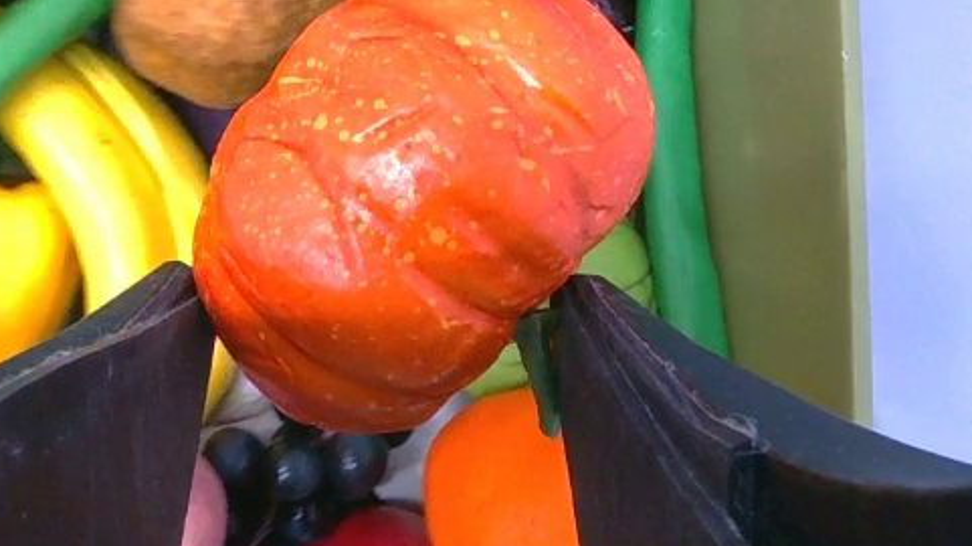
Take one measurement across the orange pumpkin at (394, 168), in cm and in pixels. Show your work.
Physical span ≈ 5.0 cm
Endpoints: (277, 63), (541, 302)
Span in the image = √((541 − 277)² + (302 − 63)²) = 356 px
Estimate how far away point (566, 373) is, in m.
0.10
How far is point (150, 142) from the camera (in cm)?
25.2
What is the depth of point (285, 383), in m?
0.12
